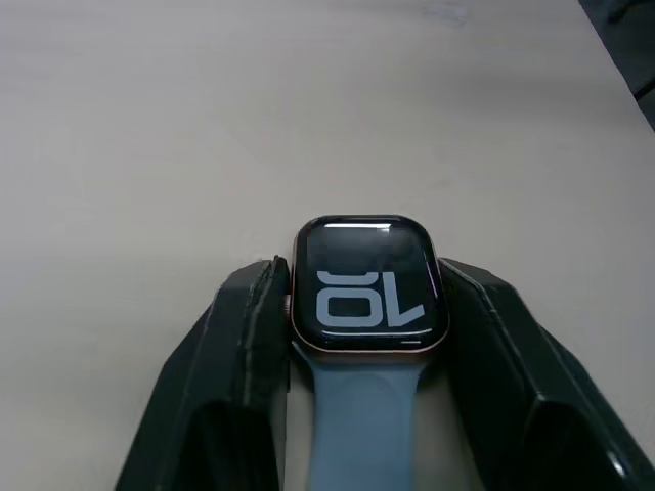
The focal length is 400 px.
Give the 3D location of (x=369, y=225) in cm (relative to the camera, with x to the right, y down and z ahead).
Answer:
(1.1, -0.5, 10.2)

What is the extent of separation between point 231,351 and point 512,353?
0.04 meters

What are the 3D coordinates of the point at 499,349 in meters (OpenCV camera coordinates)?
(0.028, 0.017, 0.064)

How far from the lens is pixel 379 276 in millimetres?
91

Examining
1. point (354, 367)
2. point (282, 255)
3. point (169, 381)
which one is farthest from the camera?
point (282, 255)

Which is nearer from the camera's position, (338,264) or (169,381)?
(169,381)

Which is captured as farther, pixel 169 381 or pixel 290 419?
pixel 290 419

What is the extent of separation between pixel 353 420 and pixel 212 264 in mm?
56

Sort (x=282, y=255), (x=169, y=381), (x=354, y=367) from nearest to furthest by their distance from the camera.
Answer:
1. (x=169, y=381)
2. (x=354, y=367)
3. (x=282, y=255)

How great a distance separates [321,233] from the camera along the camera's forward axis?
0.331 feet

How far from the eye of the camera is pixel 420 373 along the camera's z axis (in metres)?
0.09

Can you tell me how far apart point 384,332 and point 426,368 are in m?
0.01

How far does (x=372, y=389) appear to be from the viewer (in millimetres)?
82

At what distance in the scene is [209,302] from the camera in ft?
0.34

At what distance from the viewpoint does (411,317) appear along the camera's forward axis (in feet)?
0.28

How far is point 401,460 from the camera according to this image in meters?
0.07

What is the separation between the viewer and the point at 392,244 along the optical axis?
9.8cm

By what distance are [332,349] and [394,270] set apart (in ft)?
0.08

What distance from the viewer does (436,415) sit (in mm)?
88

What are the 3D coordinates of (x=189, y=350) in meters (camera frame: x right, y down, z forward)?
(-0.022, 0.017, 0.065)

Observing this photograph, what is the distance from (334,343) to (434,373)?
2.8cm

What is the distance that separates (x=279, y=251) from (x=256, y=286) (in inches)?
1.43
